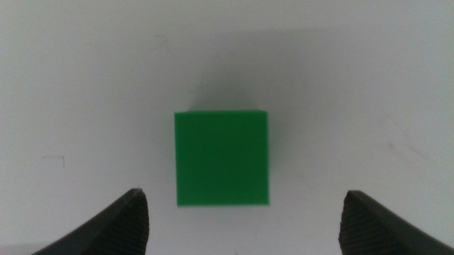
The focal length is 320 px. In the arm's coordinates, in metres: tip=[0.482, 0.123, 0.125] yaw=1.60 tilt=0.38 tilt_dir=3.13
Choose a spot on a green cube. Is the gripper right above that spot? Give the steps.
Green cube: pixel (221, 137)
Spot straight below the gripper: (235, 190)
Offset right in the image ≈ -0.008 m
Offset up in the image ≈ 0.029 m
Image right, in the arm's axes = (cos(yaw), sin(yaw)) = (cos(1.60), sin(1.60)) = (-0.029, 1.000)
Image up, in the arm's axes = (-sin(yaw), cos(yaw)) = (-1.000, -0.029)
Move = offset right × image right + offset up × image up = -0.008 × (-0.029, 1.000) + 0.029 × (-1.000, -0.029) = (-0.029, -0.009) m
New position = tip + move = (0.482, 0.123) + (-0.029, -0.009) = (0.453, 0.114) m
Length of the move = √((-0.029)² + (-0.009)²) = 0.030 m
Lined up (within 0.02 m)? 0.030 ≥ 0.02, so no
